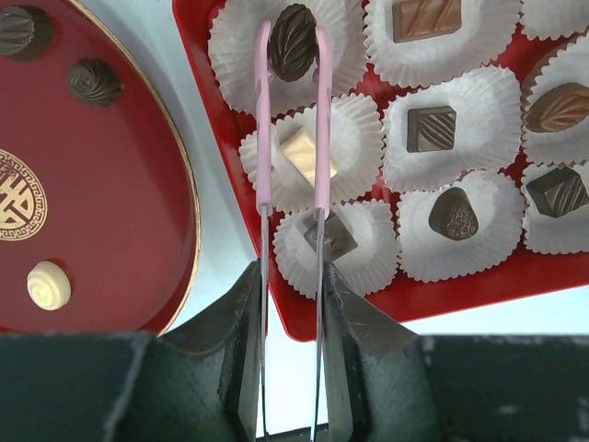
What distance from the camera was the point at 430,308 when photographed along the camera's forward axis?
0.710ft

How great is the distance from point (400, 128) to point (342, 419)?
0.603 feet

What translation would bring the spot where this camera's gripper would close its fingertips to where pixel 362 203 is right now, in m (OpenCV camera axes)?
(0.043, -0.030, 0.081)

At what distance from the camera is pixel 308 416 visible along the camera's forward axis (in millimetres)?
333

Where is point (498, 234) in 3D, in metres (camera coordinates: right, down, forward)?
(0.134, 0.007, 0.238)

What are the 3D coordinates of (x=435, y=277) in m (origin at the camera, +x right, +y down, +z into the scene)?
(0.093, 0.036, 0.241)

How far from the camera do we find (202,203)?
0.25 m

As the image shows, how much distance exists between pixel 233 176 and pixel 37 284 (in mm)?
192

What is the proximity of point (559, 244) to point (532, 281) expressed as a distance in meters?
0.04

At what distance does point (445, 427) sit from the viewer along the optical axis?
0.03 m

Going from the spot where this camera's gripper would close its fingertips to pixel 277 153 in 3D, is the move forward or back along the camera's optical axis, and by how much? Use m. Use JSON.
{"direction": "forward", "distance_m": 0.075}

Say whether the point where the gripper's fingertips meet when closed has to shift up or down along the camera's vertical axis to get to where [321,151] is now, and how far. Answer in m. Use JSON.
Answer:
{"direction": "up", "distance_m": 0.047}

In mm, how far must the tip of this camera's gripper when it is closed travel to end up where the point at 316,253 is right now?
96

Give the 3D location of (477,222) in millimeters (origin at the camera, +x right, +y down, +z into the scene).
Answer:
(118, -1, 236)

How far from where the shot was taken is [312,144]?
220 millimetres

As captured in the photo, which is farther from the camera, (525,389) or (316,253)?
(316,253)

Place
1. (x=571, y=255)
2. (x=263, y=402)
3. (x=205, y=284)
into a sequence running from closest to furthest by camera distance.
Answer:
(x=571, y=255) → (x=205, y=284) → (x=263, y=402)

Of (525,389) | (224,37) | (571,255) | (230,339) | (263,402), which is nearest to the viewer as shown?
(525,389)

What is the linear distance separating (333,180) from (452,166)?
0.07m

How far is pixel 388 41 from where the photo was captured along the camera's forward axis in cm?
19.9

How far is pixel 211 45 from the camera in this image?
0.645 ft

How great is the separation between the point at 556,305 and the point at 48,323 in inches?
16.19

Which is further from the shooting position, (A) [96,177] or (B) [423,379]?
(A) [96,177]

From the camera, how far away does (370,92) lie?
208 mm

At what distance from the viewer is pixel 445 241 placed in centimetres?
24.7

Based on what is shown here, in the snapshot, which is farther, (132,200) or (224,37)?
(132,200)
